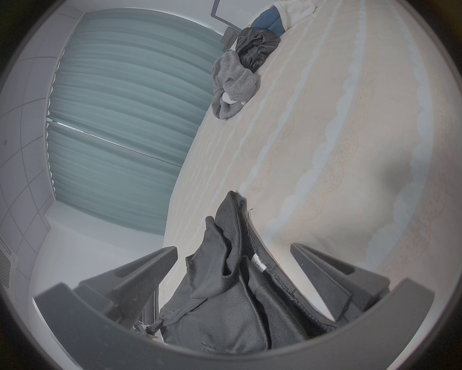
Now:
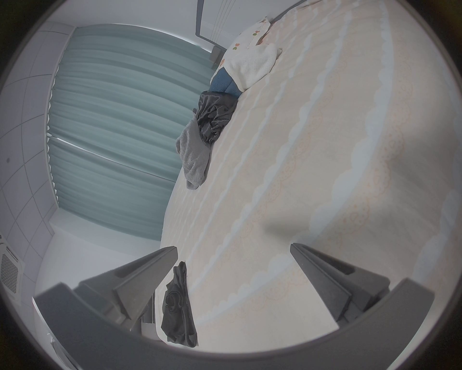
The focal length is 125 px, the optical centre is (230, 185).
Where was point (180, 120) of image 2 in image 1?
[189, 99]
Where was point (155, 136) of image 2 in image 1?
[162, 116]
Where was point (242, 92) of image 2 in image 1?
[285, 31]
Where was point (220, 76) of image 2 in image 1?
[265, 15]
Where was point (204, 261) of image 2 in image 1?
[320, 125]
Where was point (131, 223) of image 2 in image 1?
[132, 215]
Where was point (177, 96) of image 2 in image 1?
[187, 75]
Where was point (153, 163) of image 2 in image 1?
[158, 146]
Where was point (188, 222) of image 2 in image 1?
[232, 145]
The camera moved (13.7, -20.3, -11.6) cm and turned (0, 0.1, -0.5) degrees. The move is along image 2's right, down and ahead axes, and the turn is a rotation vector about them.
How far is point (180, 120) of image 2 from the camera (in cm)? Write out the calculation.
Same point in image 1: (189, 99)
Lens distortion: too large to triangulate
Estimated depth ≈ 132.9 cm
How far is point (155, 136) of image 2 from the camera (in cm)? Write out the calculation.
Same point in image 1: (162, 116)
Lens distortion: too large to triangulate
Estimated depth ≈ 133.8 cm
